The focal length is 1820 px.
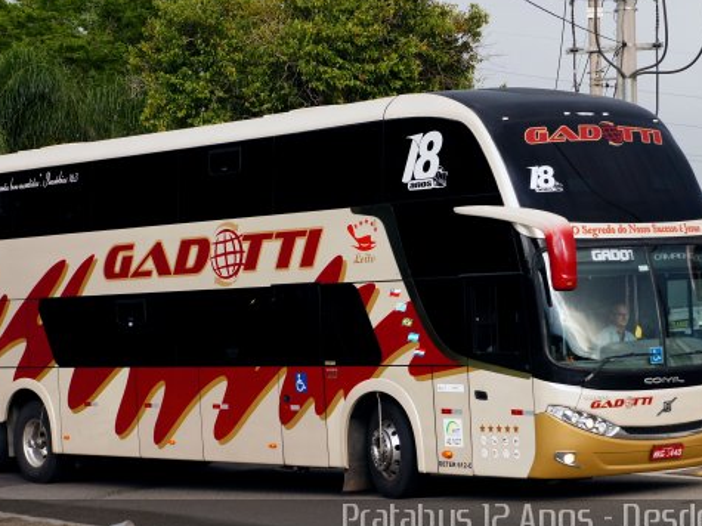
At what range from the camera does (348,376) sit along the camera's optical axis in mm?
18614

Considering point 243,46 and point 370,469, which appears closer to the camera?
point 370,469

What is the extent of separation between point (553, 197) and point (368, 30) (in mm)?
26423

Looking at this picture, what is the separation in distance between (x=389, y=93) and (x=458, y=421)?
26.2m

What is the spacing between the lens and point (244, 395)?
19758 millimetres

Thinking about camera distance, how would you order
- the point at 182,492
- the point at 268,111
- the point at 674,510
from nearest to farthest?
1. the point at 674,510
2. the point at 182,492
3. the point at 268,111

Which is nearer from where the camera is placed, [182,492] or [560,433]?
[560,433]

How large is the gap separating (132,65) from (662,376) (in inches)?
1273

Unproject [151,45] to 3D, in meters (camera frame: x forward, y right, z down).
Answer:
(46.68, -5.13, -5.60)

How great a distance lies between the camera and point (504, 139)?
17264mm

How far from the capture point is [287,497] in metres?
19.2

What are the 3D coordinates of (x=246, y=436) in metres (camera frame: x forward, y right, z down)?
(19.81, -1.14, 1.89)

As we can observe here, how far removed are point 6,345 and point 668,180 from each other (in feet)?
30.4

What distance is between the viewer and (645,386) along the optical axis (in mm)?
16847

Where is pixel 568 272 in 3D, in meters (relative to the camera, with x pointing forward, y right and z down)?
(16.15, 1.93, 0.09)

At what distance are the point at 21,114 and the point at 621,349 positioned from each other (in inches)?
1128

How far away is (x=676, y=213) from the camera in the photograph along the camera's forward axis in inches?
698

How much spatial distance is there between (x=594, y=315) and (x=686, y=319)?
1.06m

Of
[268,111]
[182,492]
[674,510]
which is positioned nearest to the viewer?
[674,510]

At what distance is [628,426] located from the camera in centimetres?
1683

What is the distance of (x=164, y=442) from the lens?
2087 cm

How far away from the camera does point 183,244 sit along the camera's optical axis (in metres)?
20.4
